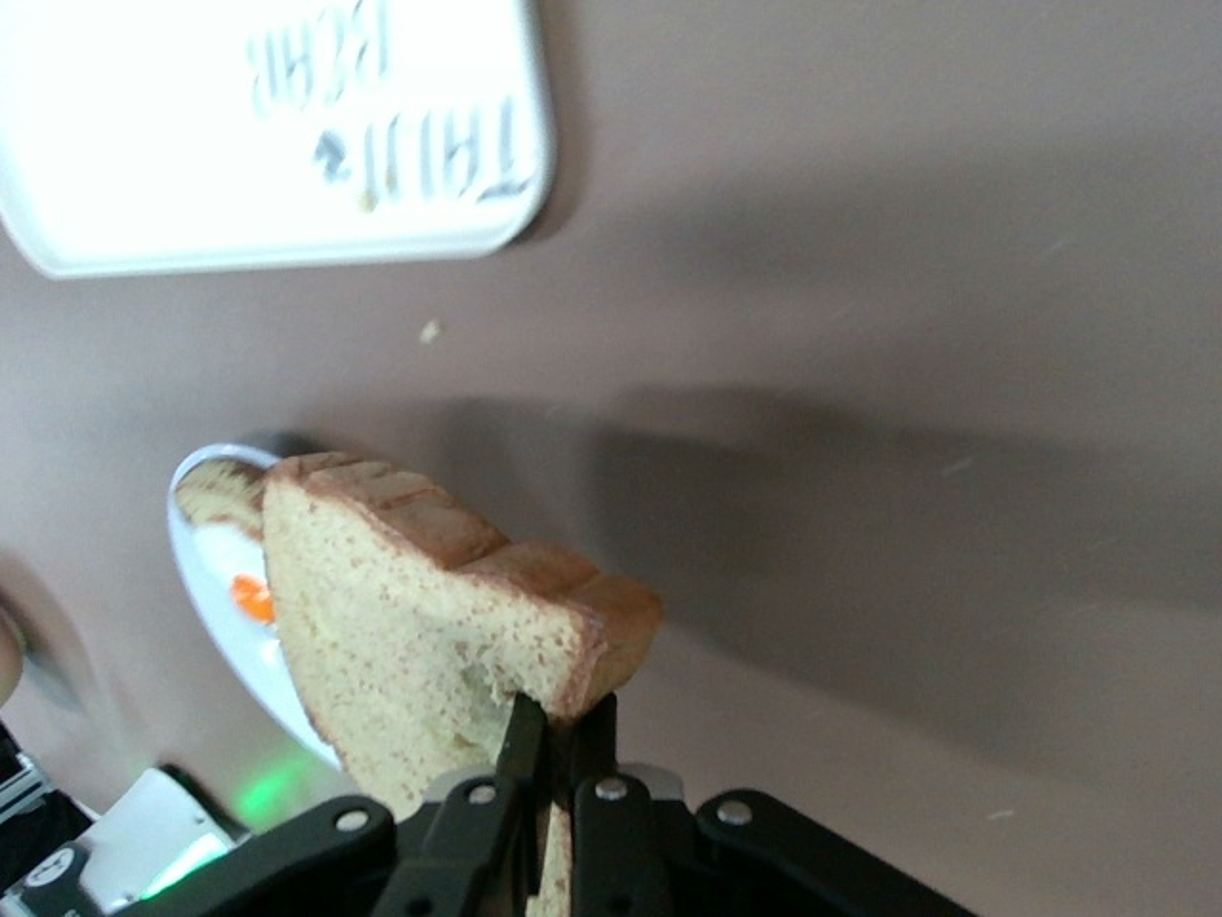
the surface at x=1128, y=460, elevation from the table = 0 millimeters
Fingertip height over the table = 116 millimeters
